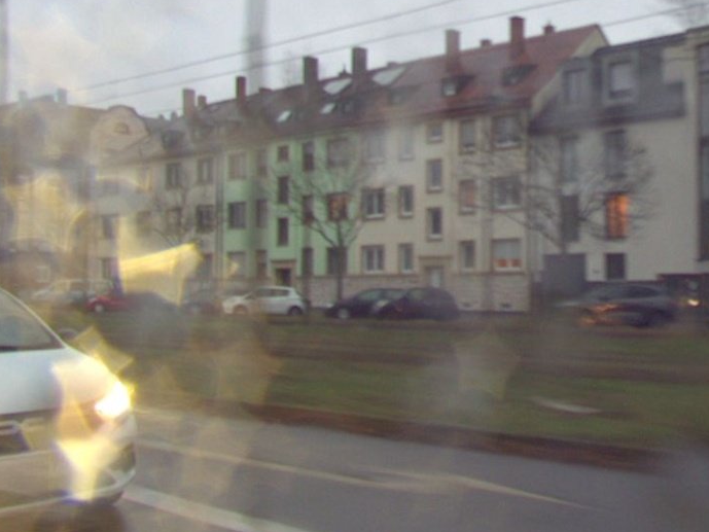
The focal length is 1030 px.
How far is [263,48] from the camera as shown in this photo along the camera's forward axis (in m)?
13.2

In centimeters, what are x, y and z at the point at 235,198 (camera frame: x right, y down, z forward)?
(-749, -432, 6890)

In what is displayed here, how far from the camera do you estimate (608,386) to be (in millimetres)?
11582

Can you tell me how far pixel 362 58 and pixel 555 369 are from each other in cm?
5320

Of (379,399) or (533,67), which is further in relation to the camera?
(533,67)

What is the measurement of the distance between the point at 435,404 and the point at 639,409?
1990 millimetres

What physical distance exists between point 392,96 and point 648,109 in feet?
59.7

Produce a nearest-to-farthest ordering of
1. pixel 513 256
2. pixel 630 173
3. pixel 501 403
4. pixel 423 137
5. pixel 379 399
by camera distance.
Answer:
pixel 501 403, pixel 379 399, pixel 630 173, pixel 513 256, pixel 423 137

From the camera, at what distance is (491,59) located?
58.1 meters

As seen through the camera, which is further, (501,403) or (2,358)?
(501,403)

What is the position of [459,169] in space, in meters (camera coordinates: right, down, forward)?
(5.62, -4.97, 54.03)

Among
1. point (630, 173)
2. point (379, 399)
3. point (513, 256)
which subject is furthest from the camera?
point (513, 256)

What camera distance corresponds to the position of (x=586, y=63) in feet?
159

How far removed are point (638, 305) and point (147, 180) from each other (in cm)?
5026

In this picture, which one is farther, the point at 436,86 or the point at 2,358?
the point at 436,86

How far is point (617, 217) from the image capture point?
46675 millimetres

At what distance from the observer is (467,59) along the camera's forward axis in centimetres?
6046

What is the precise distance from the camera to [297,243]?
63.9 metres

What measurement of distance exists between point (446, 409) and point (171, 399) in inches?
153

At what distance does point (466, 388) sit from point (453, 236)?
43.0 meters

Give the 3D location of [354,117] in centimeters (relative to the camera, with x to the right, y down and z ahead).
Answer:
(21, -851, 6150)

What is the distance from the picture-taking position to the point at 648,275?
147 feet

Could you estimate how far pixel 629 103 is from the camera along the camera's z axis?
46.5 m
